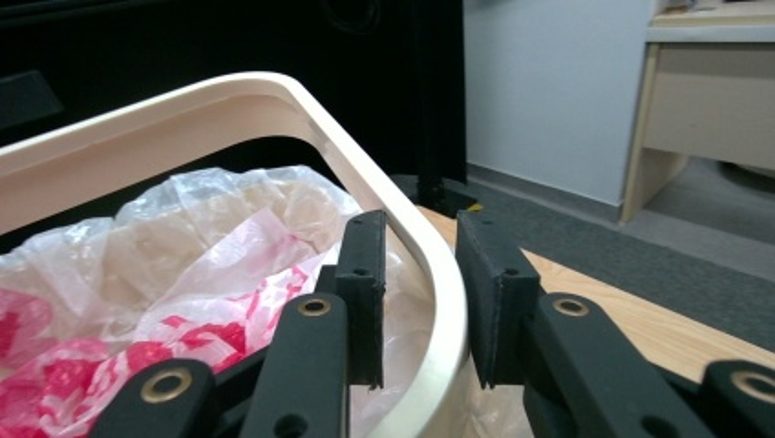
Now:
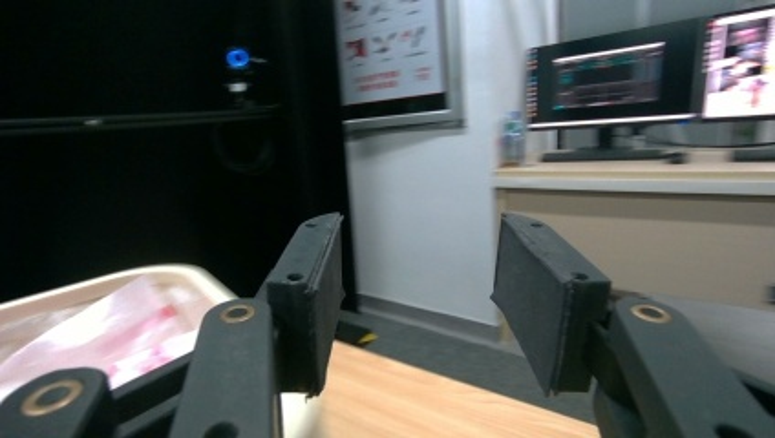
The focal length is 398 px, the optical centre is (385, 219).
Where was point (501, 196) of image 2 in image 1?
[652, 53]
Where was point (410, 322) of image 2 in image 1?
[519, 194]
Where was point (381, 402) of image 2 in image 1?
hidden
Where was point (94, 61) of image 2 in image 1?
out of view
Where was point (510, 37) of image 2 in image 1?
out of view
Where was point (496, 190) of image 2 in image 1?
[647, 46]
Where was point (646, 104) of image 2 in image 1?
out of view
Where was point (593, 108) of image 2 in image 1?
out of view
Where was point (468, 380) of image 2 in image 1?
[576, 258]
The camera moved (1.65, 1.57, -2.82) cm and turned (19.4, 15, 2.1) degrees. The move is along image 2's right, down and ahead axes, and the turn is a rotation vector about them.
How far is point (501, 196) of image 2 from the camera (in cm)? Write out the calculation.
Same point in image 1: (652, 53)
Lens distortion: small
Corrected for the turn = (652, 53) rotated by (-19.4, -15, -2.1) degrees = (505, 201)
Parallax in y = 201 - 196 = 5 px, too small to triangulate
Depth by eye ≈ 148.3 cm
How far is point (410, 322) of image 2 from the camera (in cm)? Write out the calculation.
Same point in image 1: (519, 194)
Lens distortion: small
Corrected for the turn = (519, 194) rotated by (-19.4, -15, -2.1) degrees = (413, 327)
Parallax in y = 327 - 322 = 5 px, too small to triangulate
Depth by eye ≈ 184.5 cm
